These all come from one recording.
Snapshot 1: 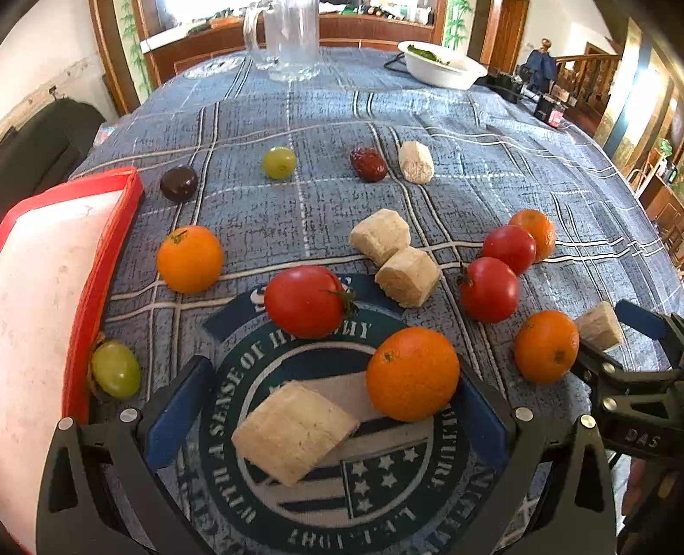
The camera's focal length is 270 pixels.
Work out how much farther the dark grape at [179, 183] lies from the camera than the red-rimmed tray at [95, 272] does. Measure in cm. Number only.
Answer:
5.6
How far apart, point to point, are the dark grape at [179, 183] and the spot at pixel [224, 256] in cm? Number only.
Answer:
7.2
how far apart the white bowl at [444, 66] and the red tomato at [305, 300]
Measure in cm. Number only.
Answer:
39.1
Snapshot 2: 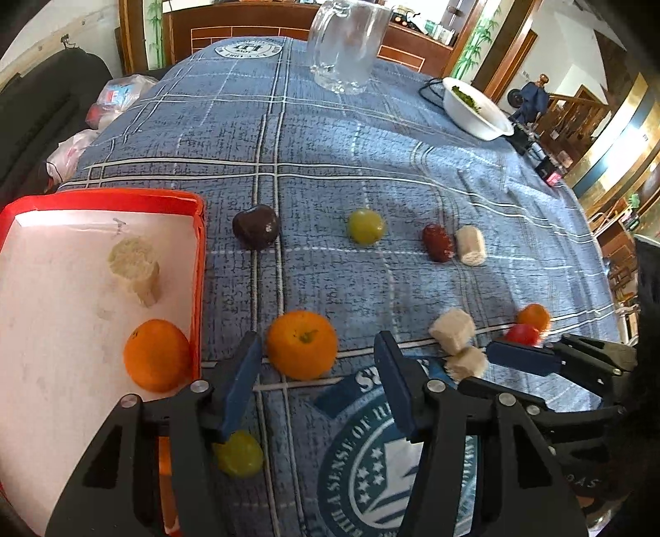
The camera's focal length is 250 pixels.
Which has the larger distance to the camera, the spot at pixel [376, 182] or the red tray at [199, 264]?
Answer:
spot at pixel [376, 182]
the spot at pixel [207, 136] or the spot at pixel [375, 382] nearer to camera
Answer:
spot at pixel [375, 382]
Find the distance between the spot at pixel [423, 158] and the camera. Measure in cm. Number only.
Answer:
24.4
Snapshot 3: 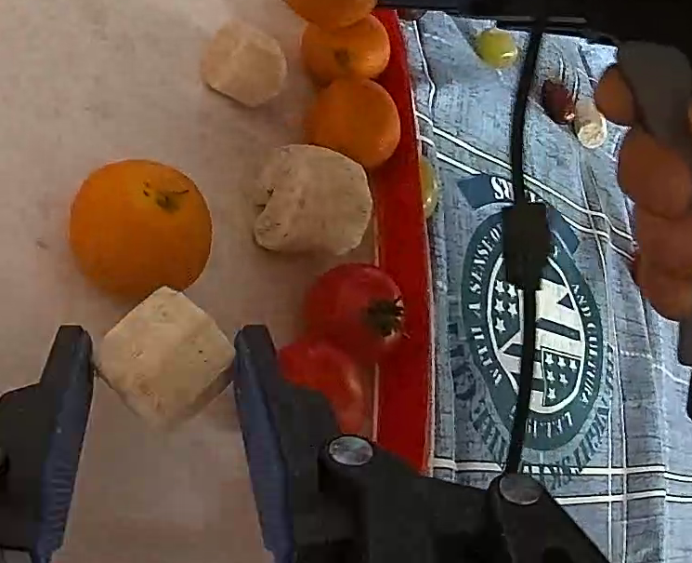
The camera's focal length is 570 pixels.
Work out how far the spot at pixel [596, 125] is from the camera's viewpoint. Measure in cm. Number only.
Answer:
36.2
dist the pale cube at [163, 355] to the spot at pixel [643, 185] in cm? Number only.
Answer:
12.7
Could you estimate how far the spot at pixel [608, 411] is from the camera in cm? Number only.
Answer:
29.5
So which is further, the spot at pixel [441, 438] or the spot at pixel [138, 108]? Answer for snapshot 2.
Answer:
spot at pixel [138, 108]
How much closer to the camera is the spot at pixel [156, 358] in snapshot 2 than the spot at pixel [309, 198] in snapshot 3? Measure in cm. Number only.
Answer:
7.4
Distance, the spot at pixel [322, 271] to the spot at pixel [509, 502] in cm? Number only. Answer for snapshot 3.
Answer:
12.0
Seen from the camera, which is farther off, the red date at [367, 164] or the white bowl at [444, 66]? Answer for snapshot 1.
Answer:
white bowl
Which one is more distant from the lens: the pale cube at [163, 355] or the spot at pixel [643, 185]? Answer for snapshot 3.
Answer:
spot at pixel [643, 185]
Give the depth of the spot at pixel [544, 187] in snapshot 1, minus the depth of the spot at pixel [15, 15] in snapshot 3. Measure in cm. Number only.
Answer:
6.4
